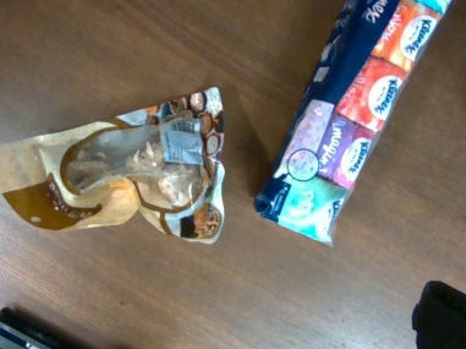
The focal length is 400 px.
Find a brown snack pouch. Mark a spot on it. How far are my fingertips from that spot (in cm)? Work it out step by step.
Where the fingertips would meet: pixel (213, 308), depth: about 9.5 cm
Brown snack pouch: pixel (132, 162), depth: about 35.7 cm
Forward = object depth - fingertip depth = 35.7 - 9.5 = 26.2 cm
Right of the fingertips: about -7.5 cm
Down from the fingertips: about -3.9 cm
Total distance = sqrt(forward^2 + right^2 + down^2) = sqrt(26.2^2 + (-7.5)^2 + (-3.9)^2) = 27.5 cm
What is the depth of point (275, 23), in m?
0.374
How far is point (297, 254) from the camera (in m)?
0.404
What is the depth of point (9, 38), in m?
0.378
